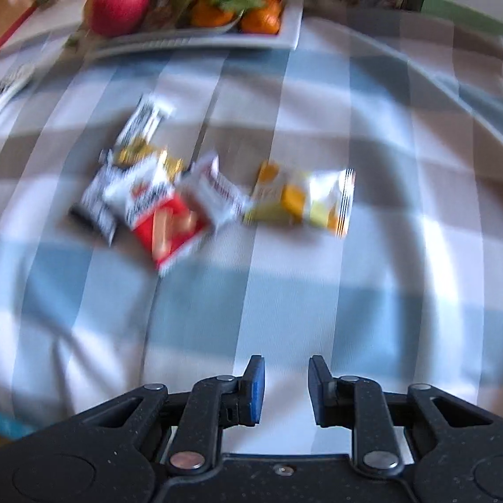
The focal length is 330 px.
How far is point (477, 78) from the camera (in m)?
0.274
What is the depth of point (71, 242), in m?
0.229
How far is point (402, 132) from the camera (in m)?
0.268
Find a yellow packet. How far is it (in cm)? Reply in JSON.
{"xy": [286, 195], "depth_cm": 22.8}
